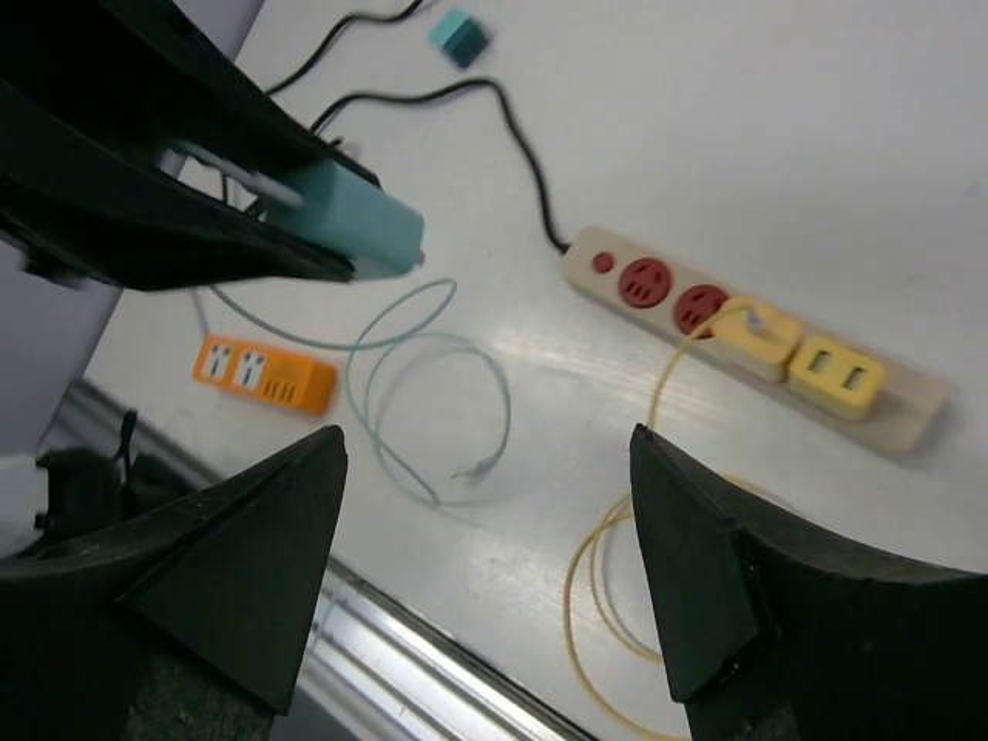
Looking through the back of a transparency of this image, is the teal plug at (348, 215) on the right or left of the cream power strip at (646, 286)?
right

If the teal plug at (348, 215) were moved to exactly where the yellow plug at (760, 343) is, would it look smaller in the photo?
yes

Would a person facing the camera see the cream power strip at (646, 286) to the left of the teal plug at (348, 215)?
yes

